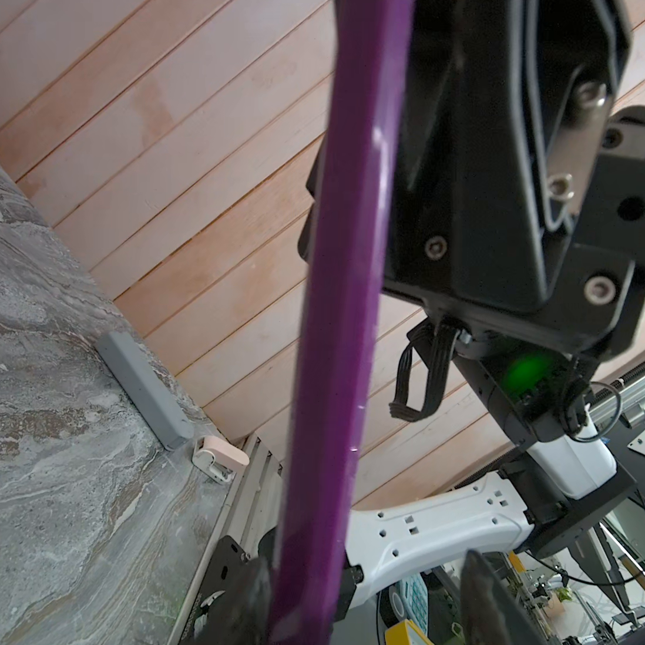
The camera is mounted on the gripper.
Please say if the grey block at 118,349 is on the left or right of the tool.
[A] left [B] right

[A]

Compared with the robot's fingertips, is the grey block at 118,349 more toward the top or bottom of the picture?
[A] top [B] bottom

[A]

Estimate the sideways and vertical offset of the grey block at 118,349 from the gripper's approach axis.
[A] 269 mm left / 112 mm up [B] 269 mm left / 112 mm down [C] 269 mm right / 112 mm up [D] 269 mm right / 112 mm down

[B]

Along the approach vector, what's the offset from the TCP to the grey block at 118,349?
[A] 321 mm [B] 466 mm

[A]

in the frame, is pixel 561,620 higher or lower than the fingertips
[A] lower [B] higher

[A]

